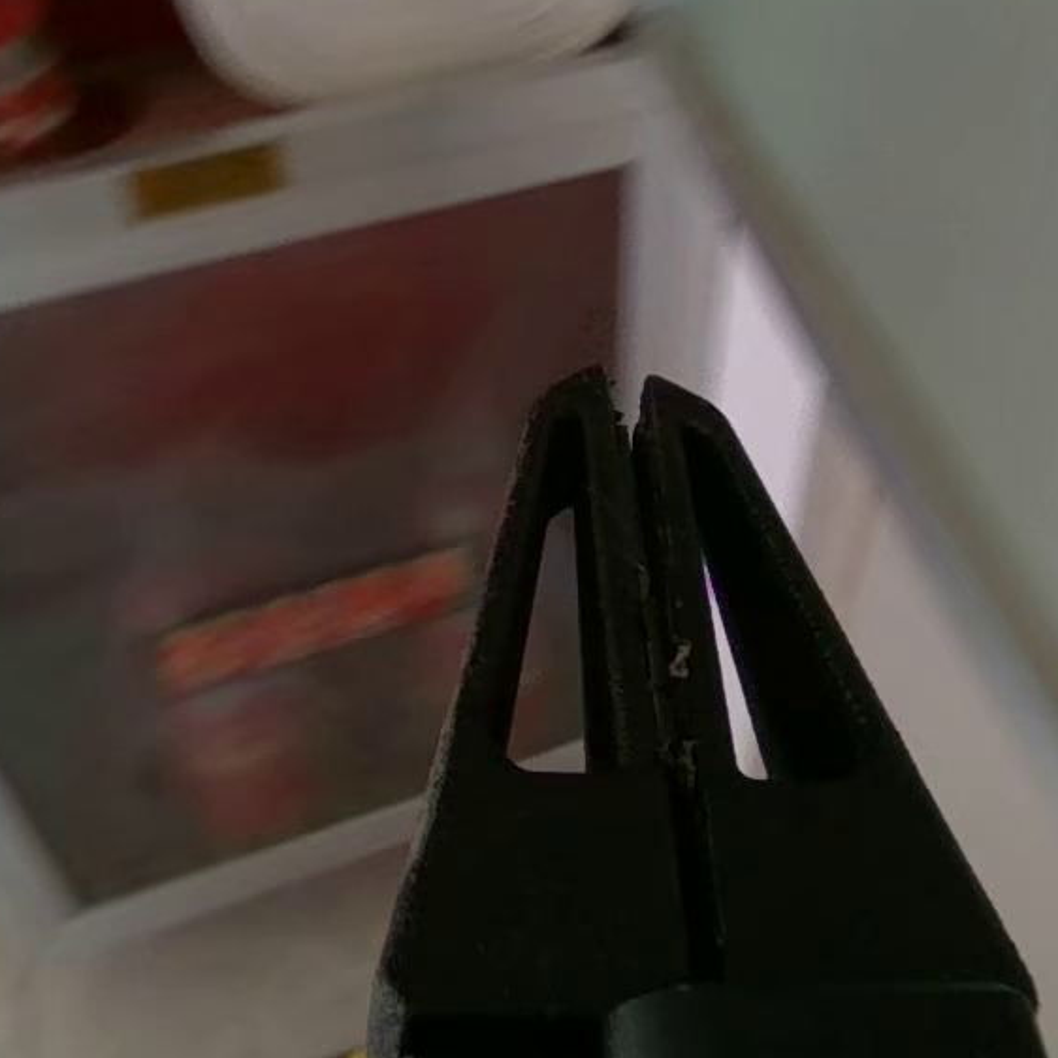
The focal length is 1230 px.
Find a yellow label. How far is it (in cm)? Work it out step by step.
Location: (228, 176)
Edge pixels: (135, 197), (282, 165)
Size in pixels = √((282 − 135)² + (197 − 165)²) = 150 px
Real size ≈ 8.7 cm
Depth = focal length × real size / size in pixels = 1230 × 8.7 / 150 = 71.3 cm
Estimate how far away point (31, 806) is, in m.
1.027
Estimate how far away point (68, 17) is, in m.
0.737
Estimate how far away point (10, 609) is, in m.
0.880
